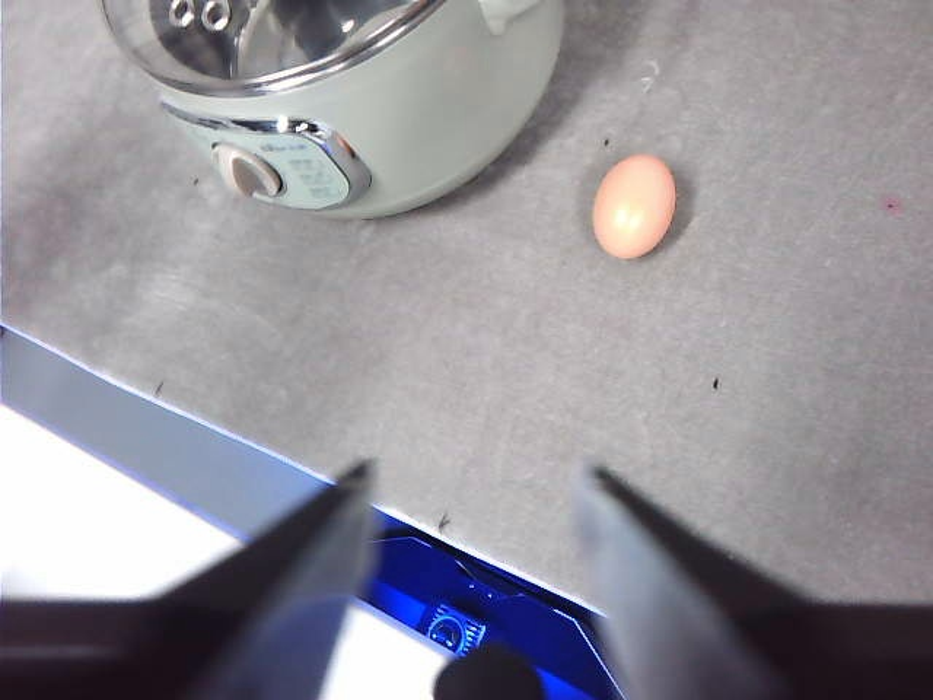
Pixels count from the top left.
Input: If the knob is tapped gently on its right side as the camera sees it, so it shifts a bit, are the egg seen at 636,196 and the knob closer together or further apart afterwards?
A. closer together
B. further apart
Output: B. further apart
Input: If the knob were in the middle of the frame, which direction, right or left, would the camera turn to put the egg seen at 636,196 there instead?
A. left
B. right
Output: B. right
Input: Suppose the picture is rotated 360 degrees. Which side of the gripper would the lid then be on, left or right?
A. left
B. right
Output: A. left
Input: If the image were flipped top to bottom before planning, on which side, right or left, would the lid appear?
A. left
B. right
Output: A. left
